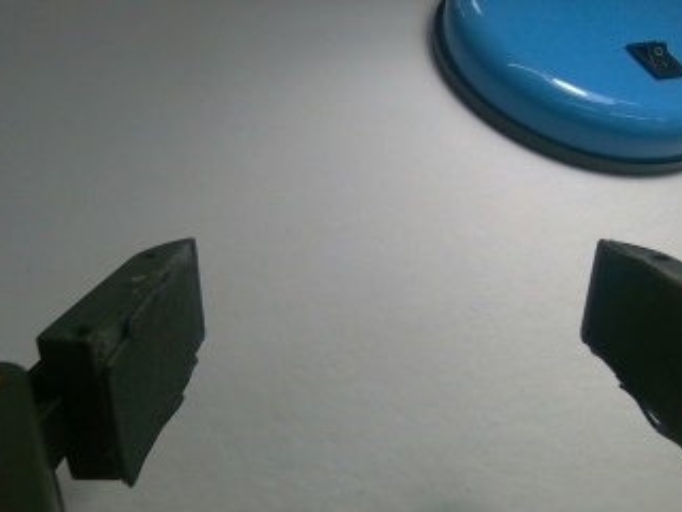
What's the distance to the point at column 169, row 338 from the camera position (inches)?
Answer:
~3.1 inches
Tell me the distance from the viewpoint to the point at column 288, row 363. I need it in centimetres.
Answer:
~13.0 centimetres
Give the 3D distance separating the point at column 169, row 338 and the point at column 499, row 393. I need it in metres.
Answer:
~0.095 metres
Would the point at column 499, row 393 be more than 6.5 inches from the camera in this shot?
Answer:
Nope
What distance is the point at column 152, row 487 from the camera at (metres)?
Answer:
~0.111 metres
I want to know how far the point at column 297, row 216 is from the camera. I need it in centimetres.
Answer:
~15.8 centimetres
